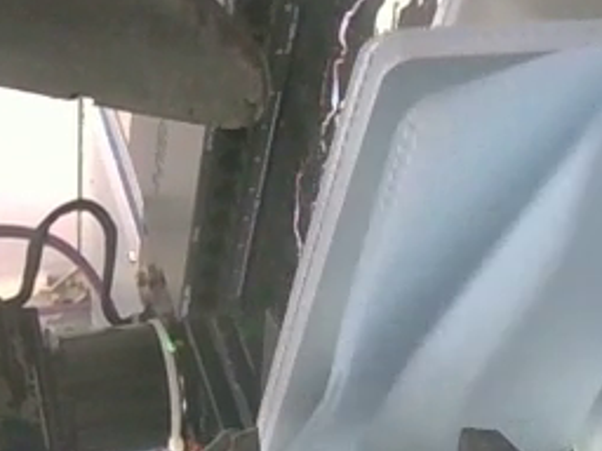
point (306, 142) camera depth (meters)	0.323
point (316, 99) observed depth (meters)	0.314
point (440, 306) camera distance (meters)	0.136
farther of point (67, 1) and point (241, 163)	point (241, 163)
